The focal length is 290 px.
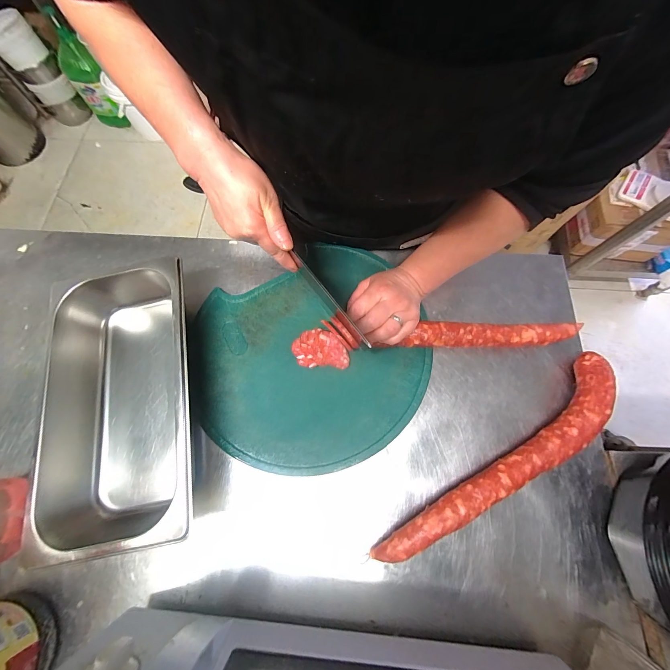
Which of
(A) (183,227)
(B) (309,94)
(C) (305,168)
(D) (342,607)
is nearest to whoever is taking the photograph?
(B) (309,94)

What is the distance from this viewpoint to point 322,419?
1.214ft

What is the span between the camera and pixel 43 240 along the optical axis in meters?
0.471

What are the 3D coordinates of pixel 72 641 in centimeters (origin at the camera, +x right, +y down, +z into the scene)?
(-28.0, 32.7, 30.9)

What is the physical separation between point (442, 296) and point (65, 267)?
1.907 ft

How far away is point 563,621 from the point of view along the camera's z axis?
30.8 centimetres

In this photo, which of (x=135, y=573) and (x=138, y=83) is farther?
(x=135, y=573)

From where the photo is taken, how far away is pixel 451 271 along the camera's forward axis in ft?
1.193

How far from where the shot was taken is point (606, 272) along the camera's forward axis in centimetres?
116.7

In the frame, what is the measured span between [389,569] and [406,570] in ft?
0.062

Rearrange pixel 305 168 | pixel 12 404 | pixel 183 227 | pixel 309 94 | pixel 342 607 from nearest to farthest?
pixel 309 94 → pixel 305 168 → pixel 342 607 → pixel 12 404 → pixel 183 227

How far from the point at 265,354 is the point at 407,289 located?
0.209 metres

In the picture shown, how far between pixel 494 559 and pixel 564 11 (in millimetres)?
448

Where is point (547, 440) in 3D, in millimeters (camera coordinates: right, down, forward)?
(246, 122, 336)

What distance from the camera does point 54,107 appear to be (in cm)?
153.0

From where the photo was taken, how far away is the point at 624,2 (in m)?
0.126

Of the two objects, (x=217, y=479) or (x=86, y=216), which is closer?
(x=217, y=479)

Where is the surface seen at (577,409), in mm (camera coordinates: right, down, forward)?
(289, 88, 345)

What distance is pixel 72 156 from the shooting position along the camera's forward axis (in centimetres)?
159.4

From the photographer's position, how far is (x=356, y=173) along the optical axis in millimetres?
236

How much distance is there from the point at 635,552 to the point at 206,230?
5.284ft

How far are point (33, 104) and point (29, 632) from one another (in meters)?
2.422

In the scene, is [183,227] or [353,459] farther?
[183,227]
